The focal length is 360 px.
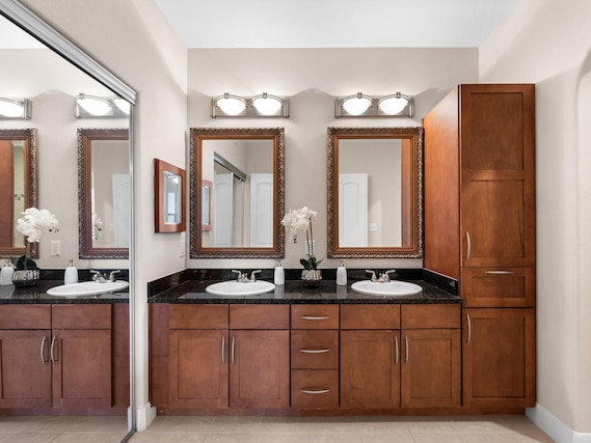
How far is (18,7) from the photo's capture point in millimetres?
1307

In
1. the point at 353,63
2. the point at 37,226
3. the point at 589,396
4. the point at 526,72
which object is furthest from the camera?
the point at 353,63

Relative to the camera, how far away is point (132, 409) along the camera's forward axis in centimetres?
214

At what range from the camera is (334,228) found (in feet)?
9.18

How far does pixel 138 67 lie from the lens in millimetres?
2148

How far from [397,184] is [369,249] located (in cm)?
55

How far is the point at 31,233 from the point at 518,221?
2.44 meters

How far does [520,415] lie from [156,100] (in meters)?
3.08

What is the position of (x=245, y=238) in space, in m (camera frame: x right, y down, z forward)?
(-0.39, 0.13, 2.84)

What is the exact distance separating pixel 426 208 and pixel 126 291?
212cm

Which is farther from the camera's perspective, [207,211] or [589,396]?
[207,211]

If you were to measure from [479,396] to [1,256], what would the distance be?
8.18 feet

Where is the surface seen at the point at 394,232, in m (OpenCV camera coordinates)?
(0.77, 0.09, 2.80)

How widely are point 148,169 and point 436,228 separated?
77.1 inches

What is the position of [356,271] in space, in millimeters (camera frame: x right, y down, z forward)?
(477, 387, 2800)

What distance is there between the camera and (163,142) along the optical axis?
2461mm

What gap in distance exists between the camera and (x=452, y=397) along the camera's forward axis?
86.3 inches

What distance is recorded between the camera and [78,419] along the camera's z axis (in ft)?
5.28

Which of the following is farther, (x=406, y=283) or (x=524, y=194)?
(x=406, y=283)

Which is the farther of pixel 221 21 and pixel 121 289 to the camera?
pixel 221 21

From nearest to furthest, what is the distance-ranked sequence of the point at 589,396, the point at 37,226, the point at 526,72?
the point at 37,226, the point at 589,396, the point at 526,72

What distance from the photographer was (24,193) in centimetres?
128

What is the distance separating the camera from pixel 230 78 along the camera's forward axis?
9.43 feet
